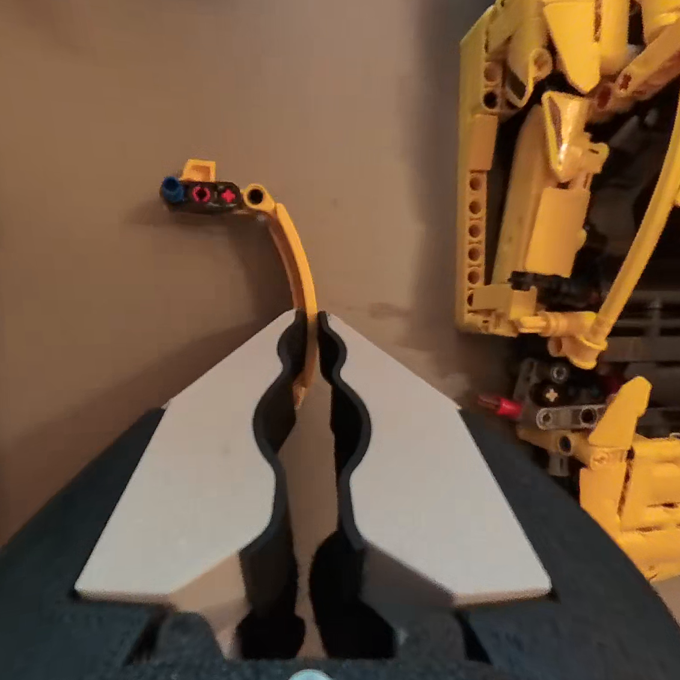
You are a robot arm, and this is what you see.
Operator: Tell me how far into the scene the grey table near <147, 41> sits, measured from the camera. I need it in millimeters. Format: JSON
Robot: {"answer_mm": 155}
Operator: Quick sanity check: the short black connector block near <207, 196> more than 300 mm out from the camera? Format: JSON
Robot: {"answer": false}
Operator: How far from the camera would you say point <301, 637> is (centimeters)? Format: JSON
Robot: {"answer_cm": 17.4}
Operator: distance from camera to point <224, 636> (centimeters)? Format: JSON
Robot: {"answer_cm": 7.1}
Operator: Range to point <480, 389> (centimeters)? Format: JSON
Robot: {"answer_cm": 18.7}
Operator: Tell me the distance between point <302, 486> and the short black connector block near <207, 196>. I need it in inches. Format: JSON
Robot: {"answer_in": 4.1}
